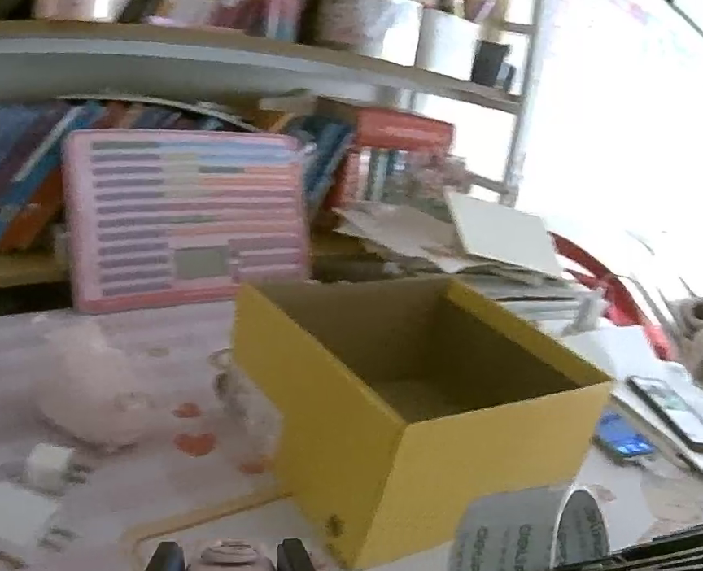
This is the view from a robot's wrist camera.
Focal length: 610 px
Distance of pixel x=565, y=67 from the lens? Maybe 1462 millimetres.
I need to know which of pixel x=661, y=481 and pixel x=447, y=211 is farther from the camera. Pixel x=447, y=211 is the more distant one.
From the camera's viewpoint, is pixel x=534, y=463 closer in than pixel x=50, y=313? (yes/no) yes
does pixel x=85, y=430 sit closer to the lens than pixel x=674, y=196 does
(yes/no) yes
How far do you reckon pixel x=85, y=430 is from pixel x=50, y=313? Straight line: 266 millimetres.
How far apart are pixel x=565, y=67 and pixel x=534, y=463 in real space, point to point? That's roughly 1332 millimetres.
